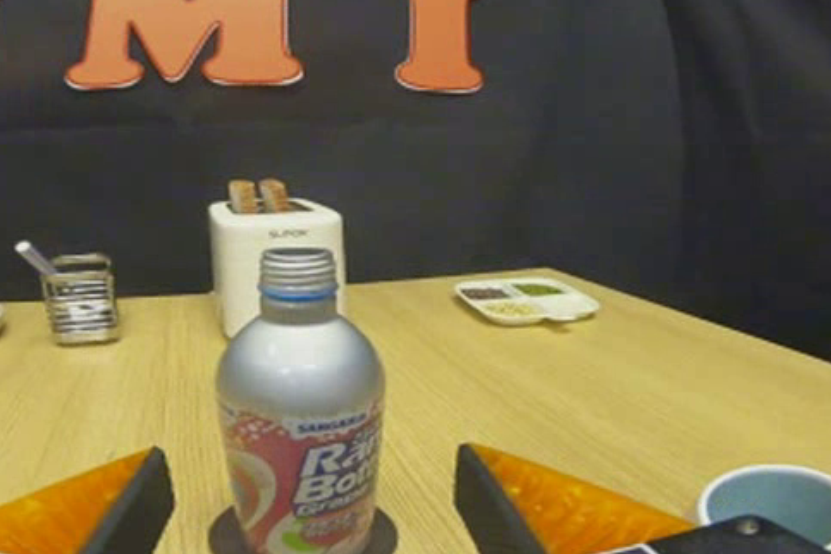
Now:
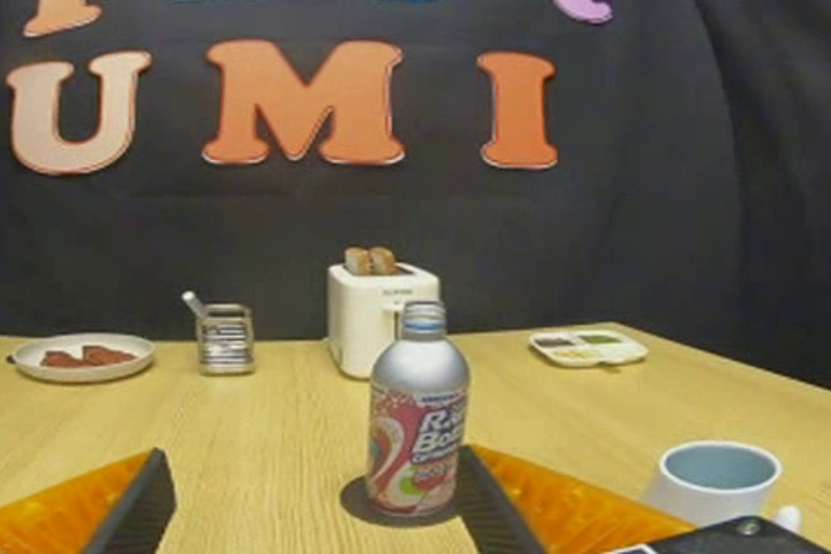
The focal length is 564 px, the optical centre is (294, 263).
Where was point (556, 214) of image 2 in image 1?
[479, 144]
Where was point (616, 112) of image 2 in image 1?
[550, 38]
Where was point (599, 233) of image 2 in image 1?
[529, 170]
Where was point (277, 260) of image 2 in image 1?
[157, 200]
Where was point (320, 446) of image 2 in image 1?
[190, 432]
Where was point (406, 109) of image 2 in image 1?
[307, 24]
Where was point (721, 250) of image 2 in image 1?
[664, 195]
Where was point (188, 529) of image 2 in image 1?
out of view
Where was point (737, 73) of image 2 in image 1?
[684, 7]
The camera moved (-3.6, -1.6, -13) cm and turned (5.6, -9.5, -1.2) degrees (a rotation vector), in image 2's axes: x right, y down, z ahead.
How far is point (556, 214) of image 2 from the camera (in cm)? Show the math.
Match in image 1: (479, 144)
Lens distortion: too large to triangulate
Depth ~ 84.5 cm
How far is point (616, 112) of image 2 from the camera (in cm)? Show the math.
Match in image 1: (550, 38)
Lens distortion: too large to triangulate
Depth ~ 82.9 cm
